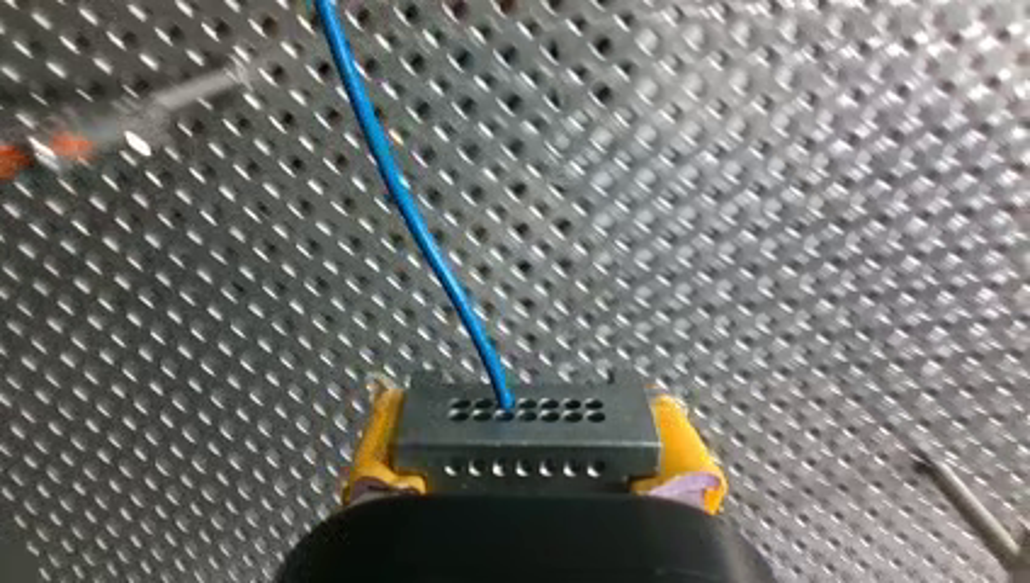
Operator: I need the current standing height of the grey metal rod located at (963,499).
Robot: ~2.7 inches.
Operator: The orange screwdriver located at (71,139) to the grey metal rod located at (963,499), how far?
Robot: ~16.4 inches.
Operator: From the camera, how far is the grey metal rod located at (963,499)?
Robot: ~14.9 inches.
